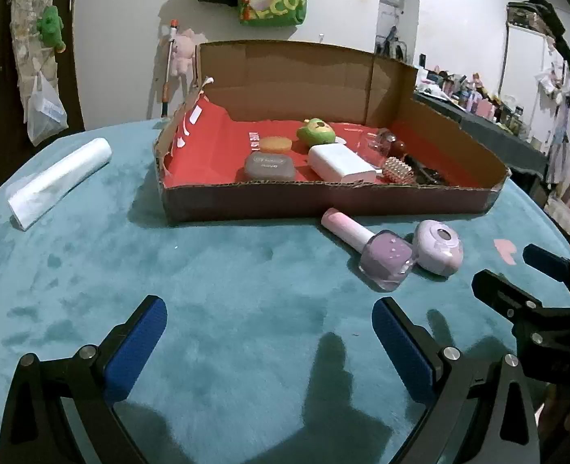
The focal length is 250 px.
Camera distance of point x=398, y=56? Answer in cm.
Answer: ~112.7 cm
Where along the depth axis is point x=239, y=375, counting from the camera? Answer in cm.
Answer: ~10.6 cm
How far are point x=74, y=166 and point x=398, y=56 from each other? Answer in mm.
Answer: ~1647 mm
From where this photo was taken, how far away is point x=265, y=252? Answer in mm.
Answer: ~171 mm
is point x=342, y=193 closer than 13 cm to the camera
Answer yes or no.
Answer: no
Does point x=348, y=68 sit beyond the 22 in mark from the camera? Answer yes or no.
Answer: no
